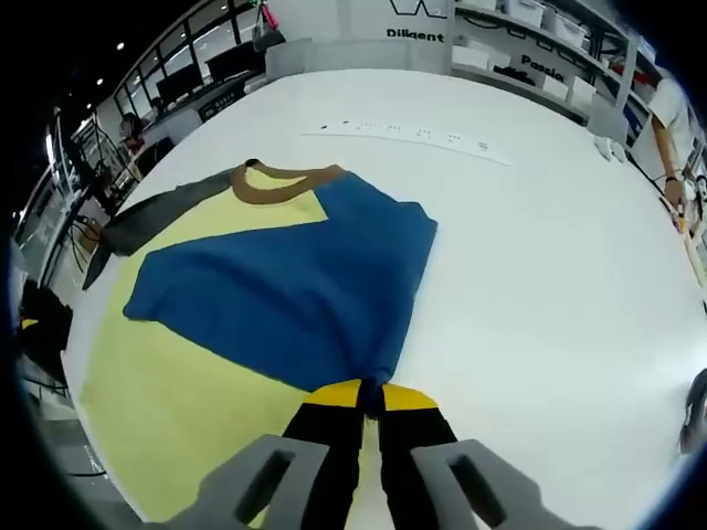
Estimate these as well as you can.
viewer distance to the point at 384,215 (centimetres) = 17
camera-to-point at 491,417 distance (centimetres) = 11
the point at 180,226 camera distance (centimetres) = 20
greater camera distance (the point at 261,141, the point at 362,163) = point at 261,141
camera depth of the point at 408,161 (centimetres) = 23
the point at 219,104 depth estimate (centimetres) = 127
